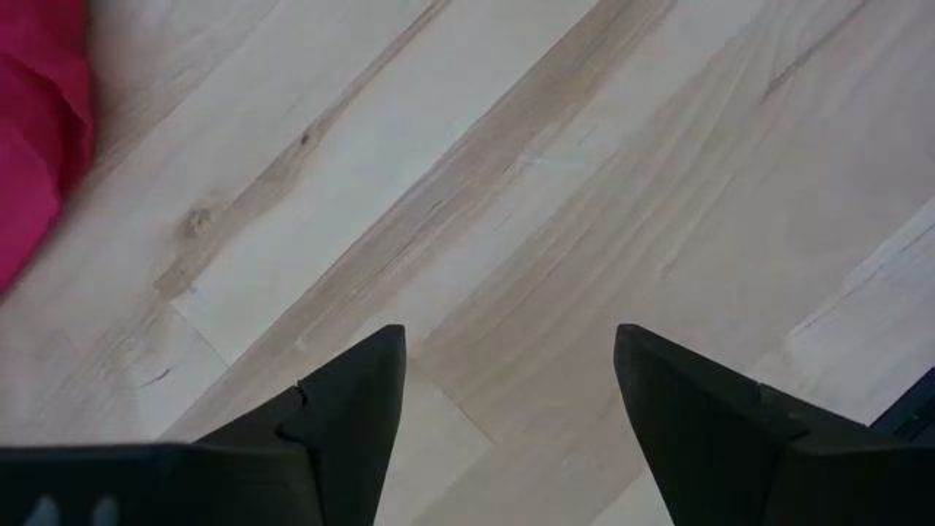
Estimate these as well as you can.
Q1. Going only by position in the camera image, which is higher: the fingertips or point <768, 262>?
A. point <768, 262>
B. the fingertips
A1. A

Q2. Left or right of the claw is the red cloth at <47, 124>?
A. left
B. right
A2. A

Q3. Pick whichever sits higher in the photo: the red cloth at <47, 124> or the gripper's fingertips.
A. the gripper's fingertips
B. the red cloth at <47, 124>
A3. B

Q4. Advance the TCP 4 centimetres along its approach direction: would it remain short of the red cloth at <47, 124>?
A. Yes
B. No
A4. A

